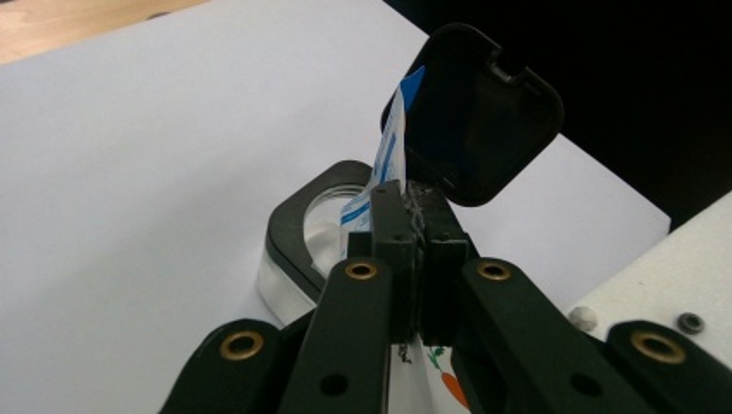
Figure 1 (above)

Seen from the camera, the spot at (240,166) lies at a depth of 28 centimeters.
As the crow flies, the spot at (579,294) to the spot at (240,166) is 30 centimeters.
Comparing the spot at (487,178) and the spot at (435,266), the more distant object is the spot at (487,178).
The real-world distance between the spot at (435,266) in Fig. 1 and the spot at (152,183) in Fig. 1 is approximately 23 centimeters.
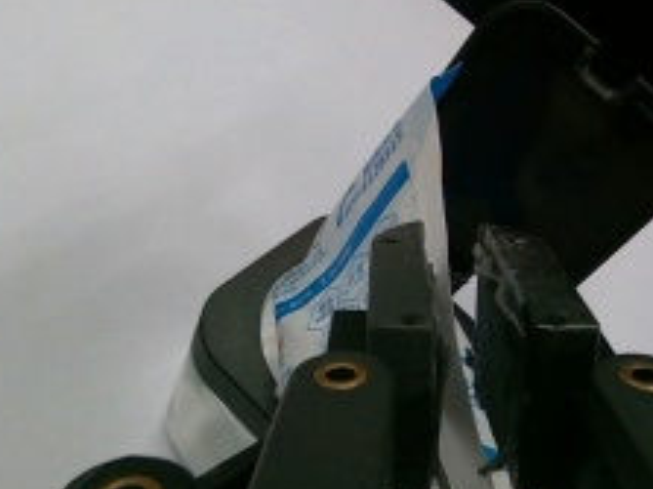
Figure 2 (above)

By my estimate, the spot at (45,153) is 28 centimeters from the camera.
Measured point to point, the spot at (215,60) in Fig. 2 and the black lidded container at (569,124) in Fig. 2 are 23 centimeters apart.
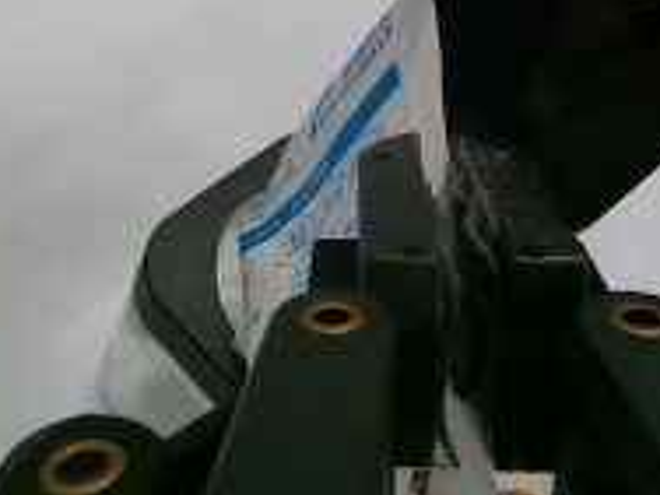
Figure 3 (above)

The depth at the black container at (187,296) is 17 centimeters.
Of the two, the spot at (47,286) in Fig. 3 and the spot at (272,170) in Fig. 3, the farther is the spot at (47,286) in Fig. 3.
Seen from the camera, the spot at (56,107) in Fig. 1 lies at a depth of 26 centimeters.
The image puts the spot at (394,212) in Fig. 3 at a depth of 9 centimeters.
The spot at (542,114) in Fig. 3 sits 19 centimeters from the camera.
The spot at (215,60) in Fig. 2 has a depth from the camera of 35 centimeters.
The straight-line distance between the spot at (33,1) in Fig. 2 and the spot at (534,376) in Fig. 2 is 34 centimeters.
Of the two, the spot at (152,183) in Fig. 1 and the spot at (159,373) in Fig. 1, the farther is the spot at (152,183) in Fig. 1.
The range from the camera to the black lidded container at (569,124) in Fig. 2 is 18 centimeters.
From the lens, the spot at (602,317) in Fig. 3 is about 8 centimeters away.
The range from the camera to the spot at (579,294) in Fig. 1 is 32 centimeters.
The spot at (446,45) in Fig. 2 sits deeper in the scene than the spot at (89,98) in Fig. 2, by 13 centimeters.
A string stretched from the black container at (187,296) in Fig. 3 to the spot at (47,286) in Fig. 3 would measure 9 centimeters.
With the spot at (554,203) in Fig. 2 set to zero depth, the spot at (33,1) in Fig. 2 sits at 15 centimeters.
